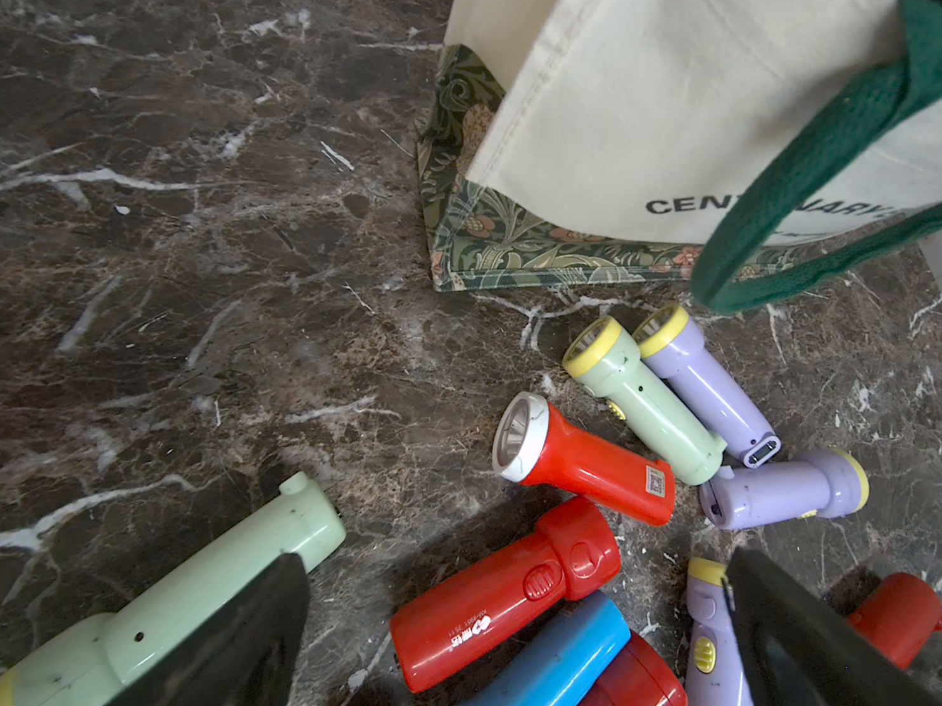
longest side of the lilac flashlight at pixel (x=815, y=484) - 4.8 inches
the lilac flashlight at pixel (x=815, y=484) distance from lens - 11.8 inches
